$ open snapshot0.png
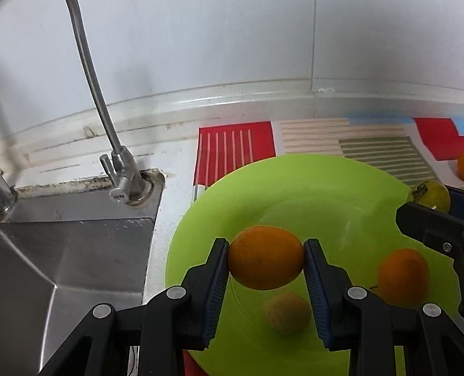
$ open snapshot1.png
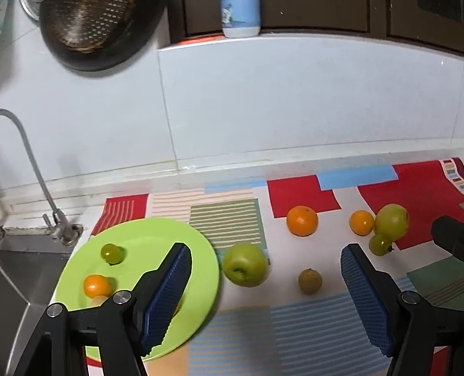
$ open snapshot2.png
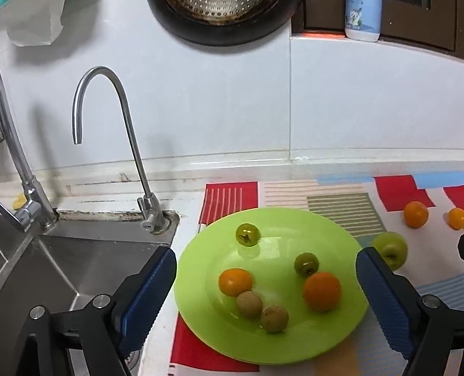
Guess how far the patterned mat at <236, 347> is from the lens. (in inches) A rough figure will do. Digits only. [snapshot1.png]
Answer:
8
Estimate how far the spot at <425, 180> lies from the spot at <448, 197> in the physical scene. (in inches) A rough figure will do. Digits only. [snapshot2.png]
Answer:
2
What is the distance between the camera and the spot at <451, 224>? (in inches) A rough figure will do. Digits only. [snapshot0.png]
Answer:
3
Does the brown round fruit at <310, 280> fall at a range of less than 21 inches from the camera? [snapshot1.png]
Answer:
yes
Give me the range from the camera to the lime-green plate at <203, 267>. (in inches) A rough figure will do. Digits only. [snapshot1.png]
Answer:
11
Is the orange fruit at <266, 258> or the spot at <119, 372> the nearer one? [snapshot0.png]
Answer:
spot at <119, 372>
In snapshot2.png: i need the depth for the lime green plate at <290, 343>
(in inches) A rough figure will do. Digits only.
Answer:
8
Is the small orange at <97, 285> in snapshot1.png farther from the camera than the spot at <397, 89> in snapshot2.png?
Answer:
no
